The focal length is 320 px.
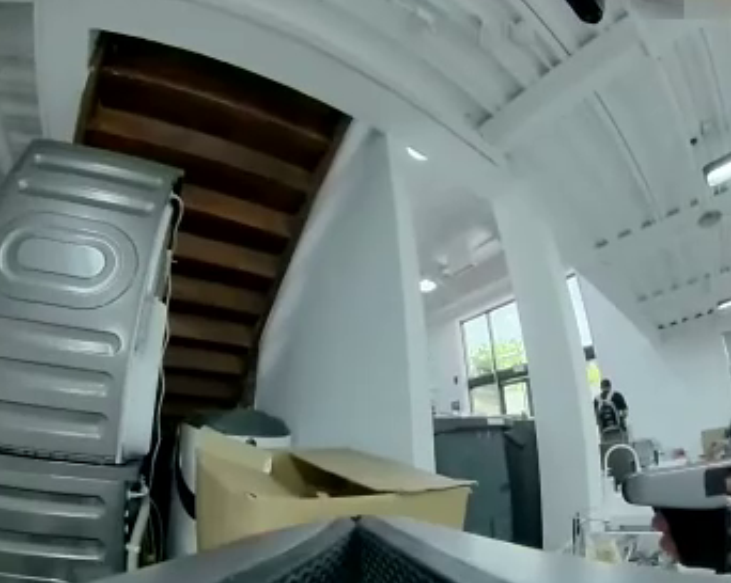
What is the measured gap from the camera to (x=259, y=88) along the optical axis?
5.058 feet

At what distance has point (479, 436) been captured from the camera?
4.185ft

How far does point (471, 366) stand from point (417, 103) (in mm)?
4553

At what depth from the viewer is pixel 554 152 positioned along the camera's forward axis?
204.0 cm

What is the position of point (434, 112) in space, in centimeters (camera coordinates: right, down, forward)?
(33.9, -88.9, 154.4)

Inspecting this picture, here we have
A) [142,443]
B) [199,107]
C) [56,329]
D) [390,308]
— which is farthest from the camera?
[199,107]

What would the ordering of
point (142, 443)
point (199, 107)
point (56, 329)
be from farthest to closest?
point (199, 107) > point (142, 443) > point (56, 329)

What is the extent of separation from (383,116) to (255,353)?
1682 mm

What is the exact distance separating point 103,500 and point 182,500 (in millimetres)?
656

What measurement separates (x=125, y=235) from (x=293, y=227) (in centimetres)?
121.3

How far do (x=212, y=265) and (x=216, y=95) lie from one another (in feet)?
2.968

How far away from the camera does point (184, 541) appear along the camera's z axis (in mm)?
874

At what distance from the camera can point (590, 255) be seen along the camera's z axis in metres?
3.019

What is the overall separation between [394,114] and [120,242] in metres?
1.320

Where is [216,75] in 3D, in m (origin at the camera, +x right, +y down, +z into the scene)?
(-0.690, -1.086, 1.408)

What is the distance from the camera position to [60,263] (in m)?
0.603

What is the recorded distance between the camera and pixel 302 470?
3.114ft

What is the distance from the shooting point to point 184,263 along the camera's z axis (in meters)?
1.725

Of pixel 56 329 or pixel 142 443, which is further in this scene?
pixel 142 443

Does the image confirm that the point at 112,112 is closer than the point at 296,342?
Yes

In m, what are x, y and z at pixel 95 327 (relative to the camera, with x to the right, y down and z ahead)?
(-0.618, 0.055, 0.603)

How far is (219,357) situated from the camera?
2171mm

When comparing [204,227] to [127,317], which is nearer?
[127,317]
